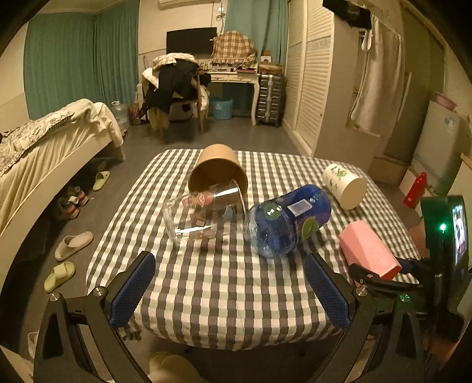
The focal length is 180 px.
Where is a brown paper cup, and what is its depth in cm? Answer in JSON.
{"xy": [218, 171], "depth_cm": 26.8}
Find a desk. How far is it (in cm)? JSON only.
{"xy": [233, 76], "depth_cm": 184.3}
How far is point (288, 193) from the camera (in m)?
0.222
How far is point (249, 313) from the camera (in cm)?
16.6
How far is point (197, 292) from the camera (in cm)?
18.2
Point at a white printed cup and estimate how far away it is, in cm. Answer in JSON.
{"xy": [343, 185], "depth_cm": 27.3}
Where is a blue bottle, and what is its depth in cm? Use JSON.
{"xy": [289, 221], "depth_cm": 18.7}
